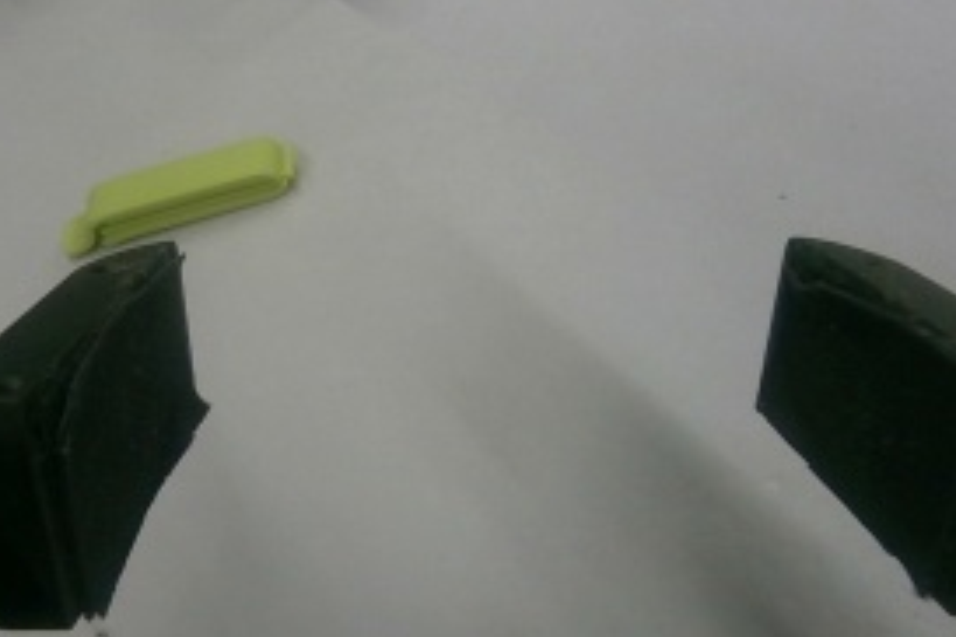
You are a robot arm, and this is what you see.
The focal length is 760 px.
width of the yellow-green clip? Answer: 0.6 inches
